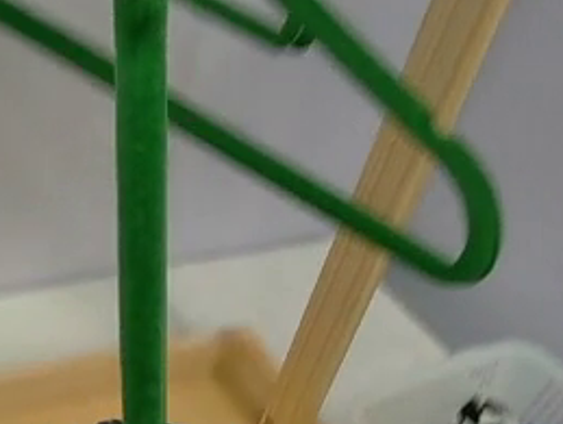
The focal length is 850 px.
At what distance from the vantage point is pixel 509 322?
1023 millimetres

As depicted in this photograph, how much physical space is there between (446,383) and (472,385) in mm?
42

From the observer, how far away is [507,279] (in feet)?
3.355

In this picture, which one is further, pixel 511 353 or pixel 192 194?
pixel 192 194

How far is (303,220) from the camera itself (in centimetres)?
108.1

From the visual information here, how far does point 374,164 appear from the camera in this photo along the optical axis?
635mm

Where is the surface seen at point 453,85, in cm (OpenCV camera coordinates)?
(10.7, -7.8, 57.5)

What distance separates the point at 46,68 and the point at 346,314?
330mm

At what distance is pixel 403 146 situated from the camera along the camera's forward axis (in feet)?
2.005

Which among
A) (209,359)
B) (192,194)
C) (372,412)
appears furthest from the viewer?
(192,194)

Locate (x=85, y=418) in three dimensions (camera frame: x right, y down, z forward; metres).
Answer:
(-0.174, 0.184, 0.731)

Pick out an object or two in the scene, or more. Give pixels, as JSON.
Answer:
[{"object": "bare hanger", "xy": [142, 196]}]

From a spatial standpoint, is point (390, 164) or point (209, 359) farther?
point (209, 359)

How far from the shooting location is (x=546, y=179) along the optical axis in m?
0.975

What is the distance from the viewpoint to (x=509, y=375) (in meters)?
0.847

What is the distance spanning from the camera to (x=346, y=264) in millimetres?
666

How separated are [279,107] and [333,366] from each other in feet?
1.103

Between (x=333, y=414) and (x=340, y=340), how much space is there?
107 millimetres
